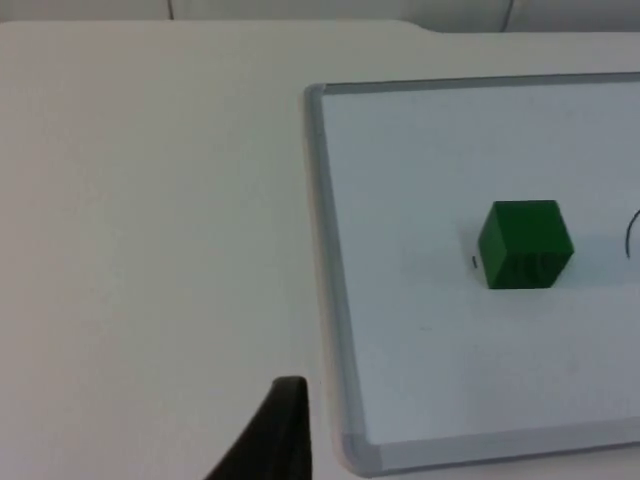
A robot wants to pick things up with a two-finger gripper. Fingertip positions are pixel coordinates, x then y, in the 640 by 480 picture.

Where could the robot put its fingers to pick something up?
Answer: [[478, 223], [560, 287]]

